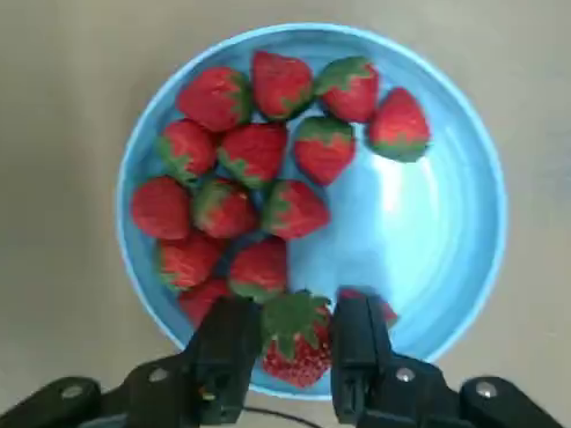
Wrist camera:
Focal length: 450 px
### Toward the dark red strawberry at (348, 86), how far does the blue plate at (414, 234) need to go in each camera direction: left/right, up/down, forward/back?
38 mm left, 73 mm up, 42 mm back

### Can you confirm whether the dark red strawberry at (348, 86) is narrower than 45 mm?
Yes

